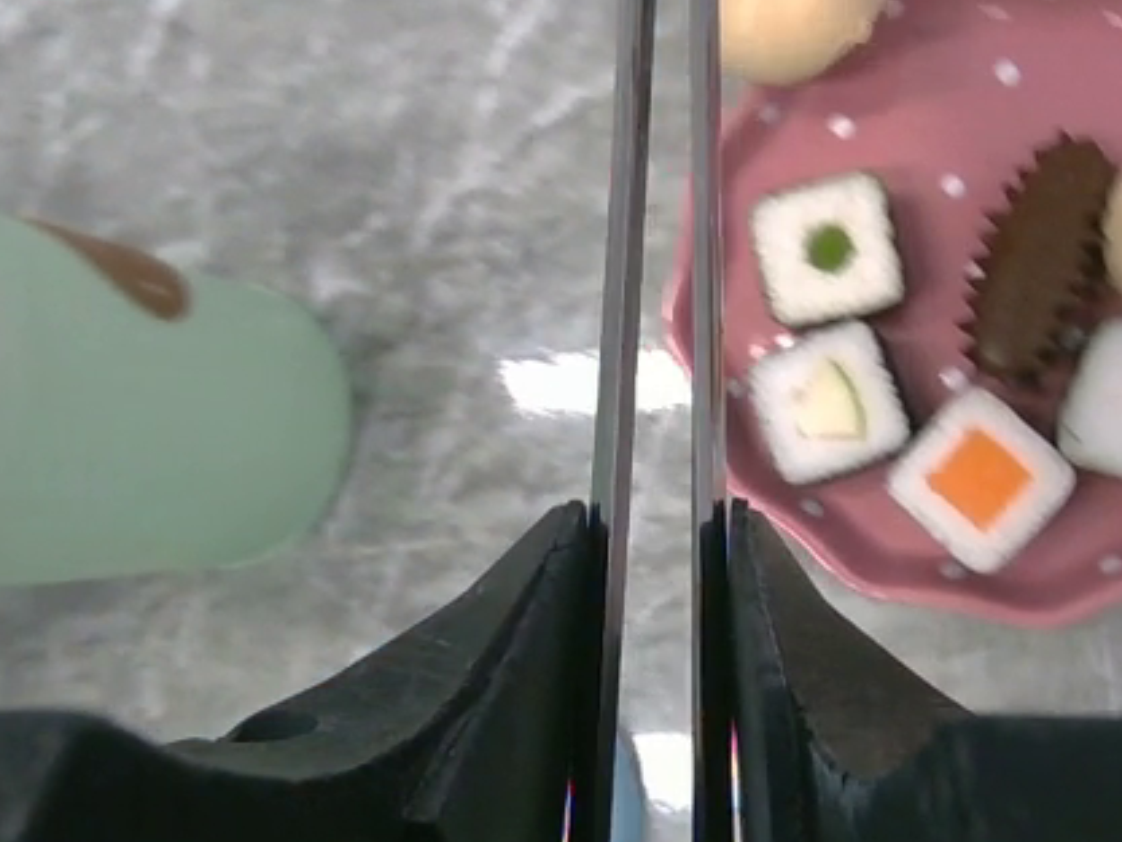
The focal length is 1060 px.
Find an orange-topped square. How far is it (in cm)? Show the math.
Pixel: (980, 477)
Edges: (949, 450), (1012, 505)
Size in pixels = √((1012 - 949)² + (505 - 450)²) = 84 px
Actual size ≈ 2.2 cm
Distance = focal length · actual size / size in pixels = 1060 · 2.2 / 84 = 27.8 cm
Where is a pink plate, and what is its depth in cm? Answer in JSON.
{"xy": [999, 52], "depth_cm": 32.2}
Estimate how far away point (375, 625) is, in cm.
37.3
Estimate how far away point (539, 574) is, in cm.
11.6
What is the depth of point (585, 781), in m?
0.127
